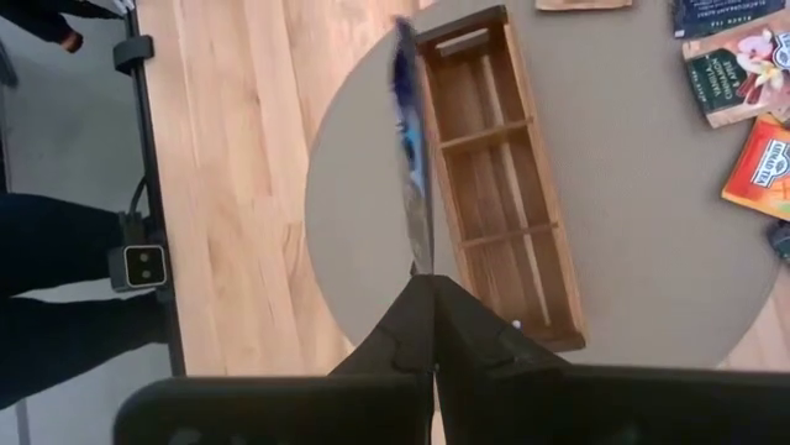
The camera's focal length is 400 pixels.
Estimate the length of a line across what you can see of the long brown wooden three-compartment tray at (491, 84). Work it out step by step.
Actual span ≈ 7.8 cm
Edges: (443, 199), (550, 174)
Span in the image = √((550 − 443)² + (199 − 174)²) = 110 px
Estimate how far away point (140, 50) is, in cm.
46.3
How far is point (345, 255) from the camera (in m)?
0.378
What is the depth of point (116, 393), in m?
1.459
